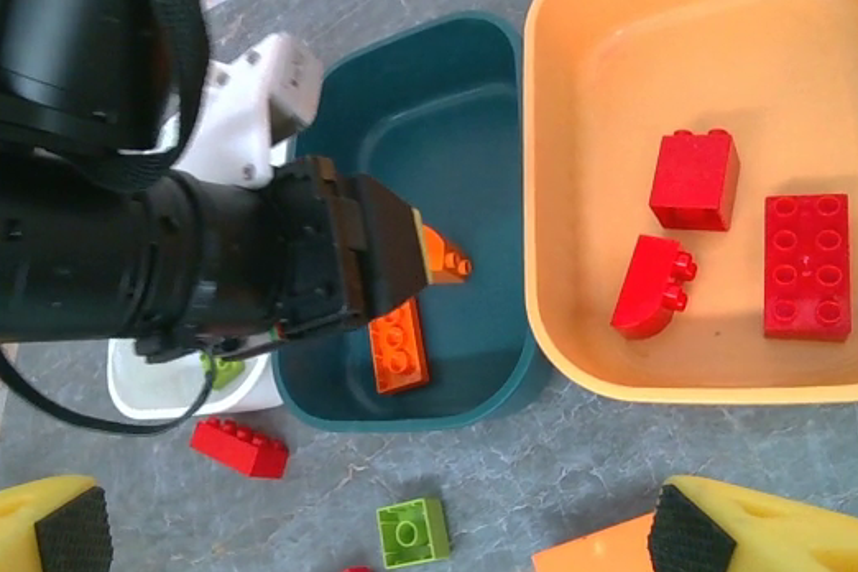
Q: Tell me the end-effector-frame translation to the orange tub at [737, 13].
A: right: 19.8 centimetres / up: 4.3 centimetres / forward: 30.7 centimetres
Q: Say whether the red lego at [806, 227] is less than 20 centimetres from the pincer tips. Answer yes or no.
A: no
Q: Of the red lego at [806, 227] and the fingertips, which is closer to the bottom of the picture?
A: the fingertips
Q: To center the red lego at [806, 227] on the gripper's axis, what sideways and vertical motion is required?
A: right: 19.3 centimetres / down: 3.8 centimetres
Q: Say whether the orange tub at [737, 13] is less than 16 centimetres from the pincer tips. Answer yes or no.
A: no
